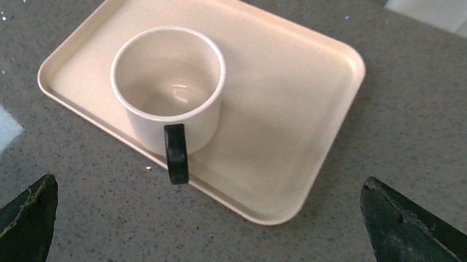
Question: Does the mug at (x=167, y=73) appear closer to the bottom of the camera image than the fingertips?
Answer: no

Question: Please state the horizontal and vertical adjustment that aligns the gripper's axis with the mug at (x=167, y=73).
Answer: left: 2 cm / down: 8 cm

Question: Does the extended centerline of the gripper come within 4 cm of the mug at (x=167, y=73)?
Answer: no

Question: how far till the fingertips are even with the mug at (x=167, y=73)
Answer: around 25 cm

